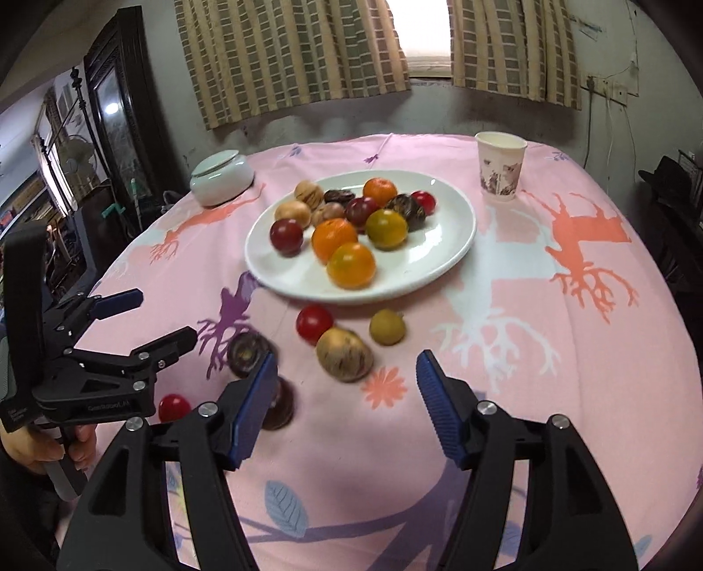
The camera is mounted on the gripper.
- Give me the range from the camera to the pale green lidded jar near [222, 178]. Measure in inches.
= 17.6
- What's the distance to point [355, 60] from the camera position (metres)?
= 0.675
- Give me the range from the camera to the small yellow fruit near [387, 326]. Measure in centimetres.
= 19.5
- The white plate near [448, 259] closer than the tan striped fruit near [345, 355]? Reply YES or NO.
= NO
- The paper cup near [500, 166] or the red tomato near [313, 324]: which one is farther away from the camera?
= paper cup
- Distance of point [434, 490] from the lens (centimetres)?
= 12.2
